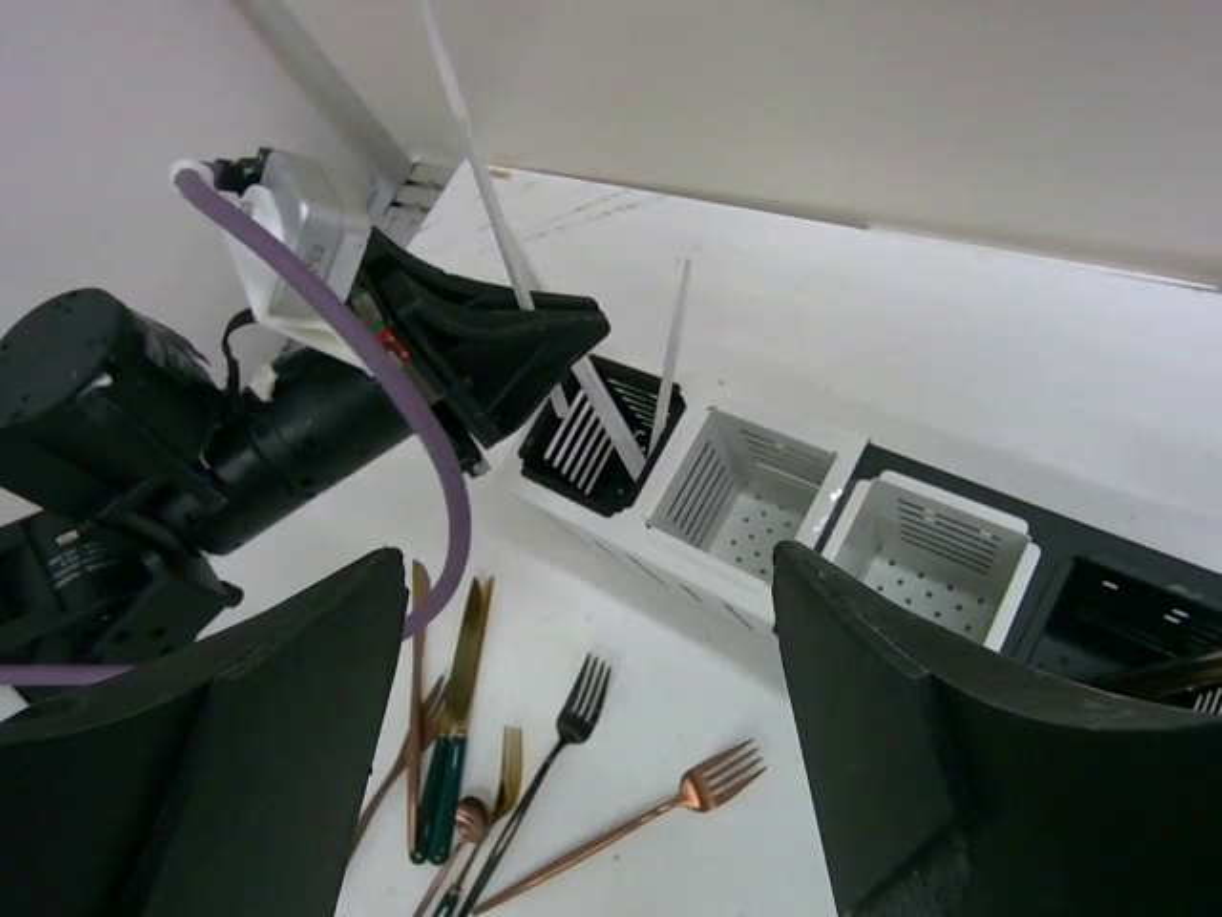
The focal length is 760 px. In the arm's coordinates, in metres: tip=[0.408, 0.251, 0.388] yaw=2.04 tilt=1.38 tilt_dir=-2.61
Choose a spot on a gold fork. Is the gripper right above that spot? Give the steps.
Gold fork: at (718, 778)
Where the gripper would land: (808, 763)
Gap right in the picture ≈ -0.055 m
Gap up in the picture ≈ -0.006 m
Picture right, in the arm's axes = (cos(yaw), sin(yaw)) = (cos(2.04), sin(2.04)) = (-0.452, 0.892)
Picture up, in the arm's axes = (-sin(yaw), cos(yaw)) = (-0.892, -0.452)
Move = gap right × picture right + gap up × picture up = -0.055 × (-0.452, 0.892) + (-0.006) × (-0.892, -0.452) = (0.030, -0.046) m
New position = tip + move = (0.408, 0.251) + (0.030, -0.046) = (0.438, 0.205) m
Distance to move = √(0.030² + (-0.046)²) = 0.055 m
Lined up (within 0.02 m)? 0.055 ≥ 0.02, so no
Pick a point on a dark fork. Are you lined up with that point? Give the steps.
Dark fork: at (583, 707)
Where the gripper would land: (808, 763)
Gap right in the picture ≈ -0.143 m
Gap up in the picture ≈ 0.042 m
Picture right, in the arm's axes = (cos(yaw), sin(yaw)) = (cos(2.04), sin(2.04)) = (-0.452, 0.892)
Picture up, in the arm's axes = (-sin(yaw), cos(yaw)) = (-0.892, -0.452)
Move = gap right × picture right + gap up × picture up = -0.143 × (-0.452, 0.892) + 0.042 × (-0.892, -0.452) = (0.027, -0.147) m
New position = tip + move = (0.408, 0.251) + (0.027, -0.147) = (0.435, 0.104) m
Distance to move = √(0.027² + (-0.147)²) = 0.149 m
Lined up (within 0.02 m)? 0.149 ≥ 0.02, so no
